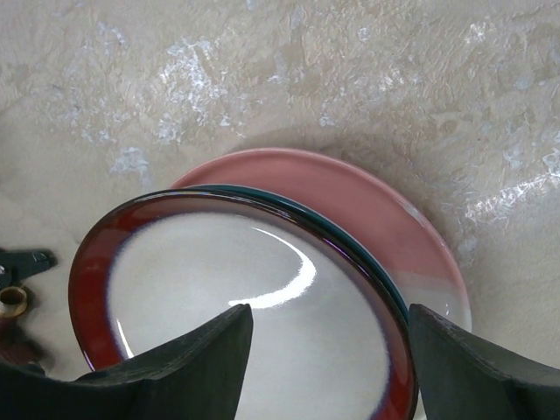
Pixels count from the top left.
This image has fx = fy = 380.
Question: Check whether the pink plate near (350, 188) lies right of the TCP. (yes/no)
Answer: Yes.

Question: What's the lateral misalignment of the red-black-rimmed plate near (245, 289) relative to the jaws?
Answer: Left by 0.044 m.

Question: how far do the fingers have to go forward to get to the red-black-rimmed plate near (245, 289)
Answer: 0.040 m.

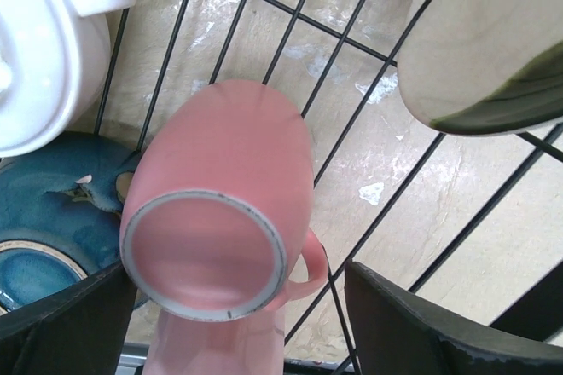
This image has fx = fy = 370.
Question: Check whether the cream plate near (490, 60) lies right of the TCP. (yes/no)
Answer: Yes.

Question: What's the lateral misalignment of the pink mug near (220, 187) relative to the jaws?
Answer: Left by 0.004 m.

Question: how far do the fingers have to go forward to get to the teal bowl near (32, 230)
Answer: 0.027 m.

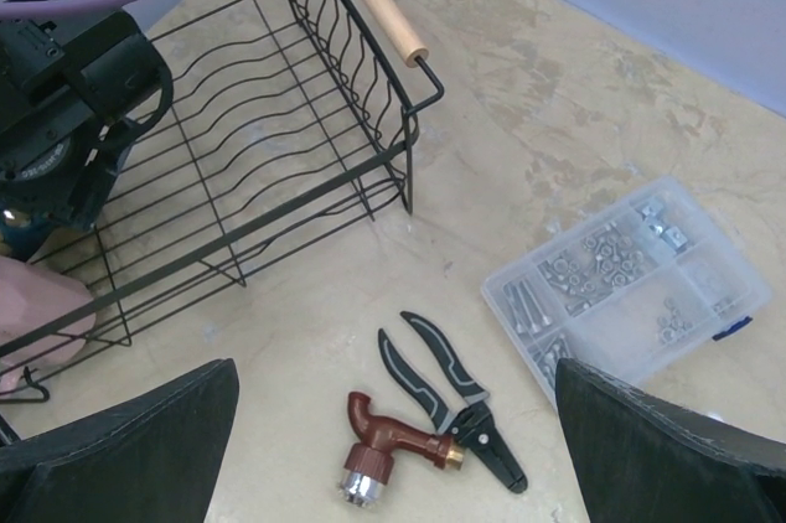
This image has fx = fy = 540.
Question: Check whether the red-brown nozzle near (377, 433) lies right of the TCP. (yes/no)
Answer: No.

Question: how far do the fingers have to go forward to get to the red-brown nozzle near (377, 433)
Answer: 0.133 m.

